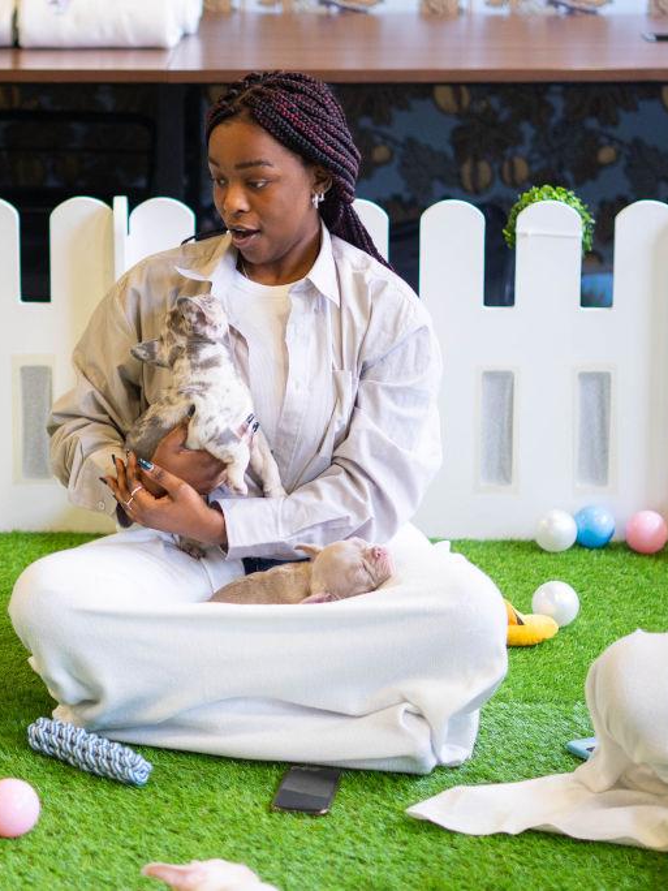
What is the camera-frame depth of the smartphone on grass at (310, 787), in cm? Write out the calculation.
Edge pixels: (276, 790), (337, 790)
Real span parallel to the image plane ≈ 8.8 cm
Span in pixels = 337 - 276 = 61 px
Focal length ≈ 1800 px
Distance = focal length · real span / span in pixels = 1800 · 8.8 / 61 = 259.7 cm
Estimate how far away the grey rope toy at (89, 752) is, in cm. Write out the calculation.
Edge pixels: (27, 727), (150, 777)
Real span parallel to the image plane ≈ 19.6 cm
Span in pixels = √((150 - 27)² + (777 - 727)²) = 133 px
Distance = focal length · real span / span in pixels = 1800 · 19.6 / 133 = 265.3 cm
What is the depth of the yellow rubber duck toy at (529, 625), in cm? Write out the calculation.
Edge pixels: (507, 627), (559, 627)
Real span parallel to the image plane ≈ 9.4 cm
Span in pixels = 559 - 507 = 52 px
Distance = focal length · real span / span in pixels = 1800 · 9.4 / 52 = 325.4 cm
